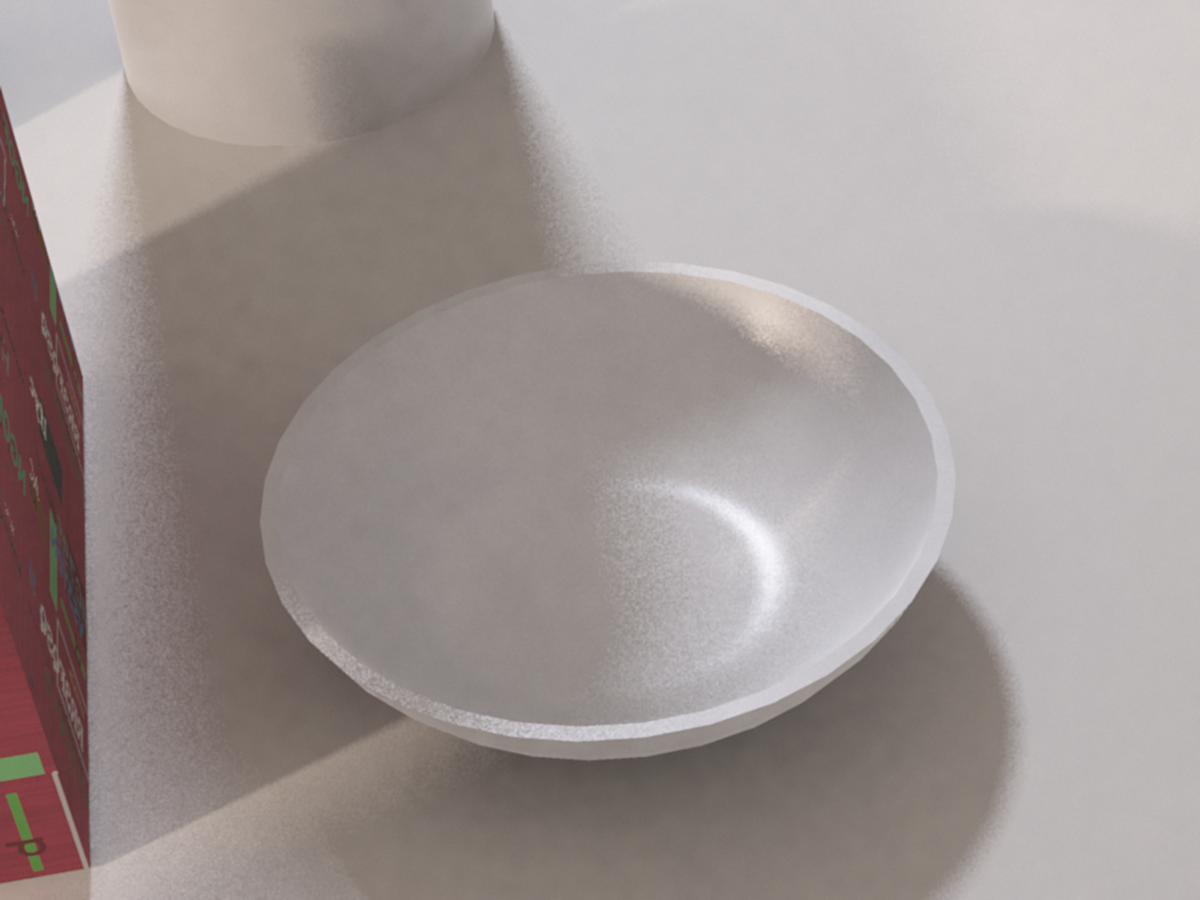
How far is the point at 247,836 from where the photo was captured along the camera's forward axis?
16.66 inches

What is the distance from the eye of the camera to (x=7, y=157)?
0.460 meters

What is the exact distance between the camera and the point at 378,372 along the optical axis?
1.530 ft

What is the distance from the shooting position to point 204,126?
572mm

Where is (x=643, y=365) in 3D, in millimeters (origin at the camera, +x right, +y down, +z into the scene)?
(8, -16, 480)

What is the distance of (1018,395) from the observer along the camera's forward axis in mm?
489

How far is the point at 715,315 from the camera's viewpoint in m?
0.476

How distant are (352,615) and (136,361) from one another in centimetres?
10.6

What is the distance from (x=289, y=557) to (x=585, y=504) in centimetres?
6.4

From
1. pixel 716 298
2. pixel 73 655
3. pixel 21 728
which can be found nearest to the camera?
pixel 21 728

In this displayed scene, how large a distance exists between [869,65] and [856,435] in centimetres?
14.5

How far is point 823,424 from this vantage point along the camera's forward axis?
464 mm

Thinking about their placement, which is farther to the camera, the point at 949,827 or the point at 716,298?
the point at 716,298

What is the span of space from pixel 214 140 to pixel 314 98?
28 millimetres

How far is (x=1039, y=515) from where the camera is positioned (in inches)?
18.29

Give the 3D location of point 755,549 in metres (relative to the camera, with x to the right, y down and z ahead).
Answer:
(0.028, 0.018, 0.458)

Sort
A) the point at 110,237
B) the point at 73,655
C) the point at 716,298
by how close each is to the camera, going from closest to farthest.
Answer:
the point at 73,655 < the point at 716,298 < the point at 110,237

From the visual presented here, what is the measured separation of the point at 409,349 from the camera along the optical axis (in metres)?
0.470

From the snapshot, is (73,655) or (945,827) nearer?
(945,827)

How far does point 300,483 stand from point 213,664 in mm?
37

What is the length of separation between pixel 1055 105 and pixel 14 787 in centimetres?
27.9

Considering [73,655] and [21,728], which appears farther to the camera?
[73,655]

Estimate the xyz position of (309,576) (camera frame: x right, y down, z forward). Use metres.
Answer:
(-0.050, 0.022, 0.434)
